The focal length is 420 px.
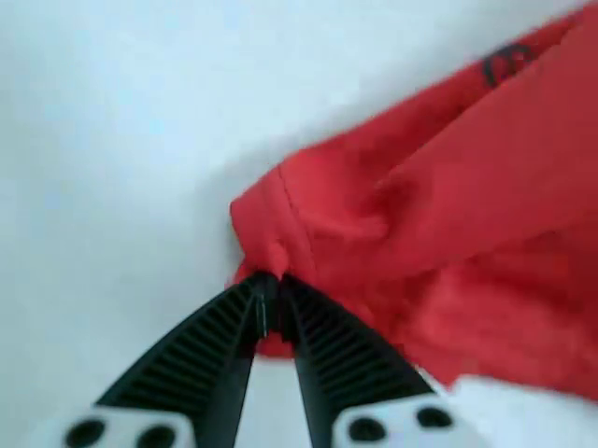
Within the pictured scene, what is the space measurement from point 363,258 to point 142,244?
0.08 metres

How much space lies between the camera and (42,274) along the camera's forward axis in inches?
6.39

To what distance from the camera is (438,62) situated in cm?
13.2

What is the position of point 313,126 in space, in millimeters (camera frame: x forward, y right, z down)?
(140, 5, -33)

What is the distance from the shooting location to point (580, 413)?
0.16m

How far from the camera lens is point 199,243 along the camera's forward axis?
0.15m

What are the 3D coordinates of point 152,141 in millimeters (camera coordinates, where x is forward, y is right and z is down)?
(147, -50, -29)

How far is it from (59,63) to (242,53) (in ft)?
0.21

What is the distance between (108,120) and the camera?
5.76 inches

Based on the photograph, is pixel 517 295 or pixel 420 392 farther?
pixel 517 295

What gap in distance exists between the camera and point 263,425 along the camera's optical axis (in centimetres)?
17.0

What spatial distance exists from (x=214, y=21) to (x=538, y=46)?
0.10m

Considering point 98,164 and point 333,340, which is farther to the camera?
point 98,164

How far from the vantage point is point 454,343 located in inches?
5.67

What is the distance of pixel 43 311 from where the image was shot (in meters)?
0.17

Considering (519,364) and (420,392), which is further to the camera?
(519,364)

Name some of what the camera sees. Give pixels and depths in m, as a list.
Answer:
- red shirt [420,234]: 0.133 m

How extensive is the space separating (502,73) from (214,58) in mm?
90
